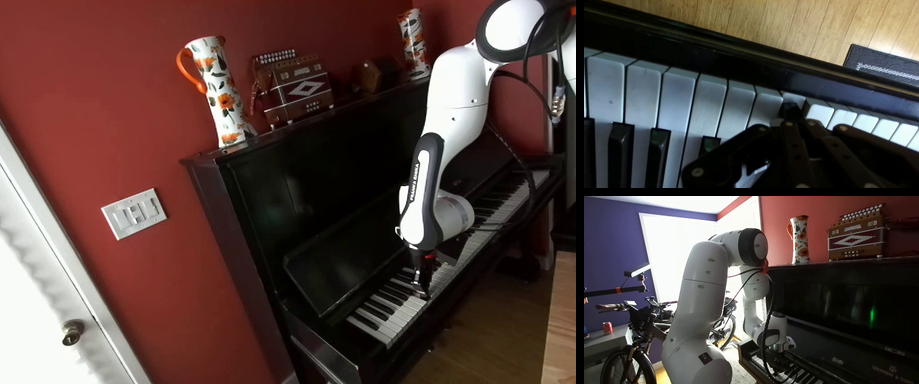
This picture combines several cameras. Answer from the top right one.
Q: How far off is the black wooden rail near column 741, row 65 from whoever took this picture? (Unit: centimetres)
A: 15.9 centimetres from the camera.
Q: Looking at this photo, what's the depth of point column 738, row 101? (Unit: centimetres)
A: 15.1 centimetres.
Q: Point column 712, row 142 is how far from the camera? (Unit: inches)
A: 6.3 inches from the camera.
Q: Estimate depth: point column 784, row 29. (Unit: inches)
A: Somewhere near 34.2 inches.
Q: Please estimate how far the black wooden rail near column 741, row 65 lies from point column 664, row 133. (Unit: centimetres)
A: My estimate is 8.2 centimetres.
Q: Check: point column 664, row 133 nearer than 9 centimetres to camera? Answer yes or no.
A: no
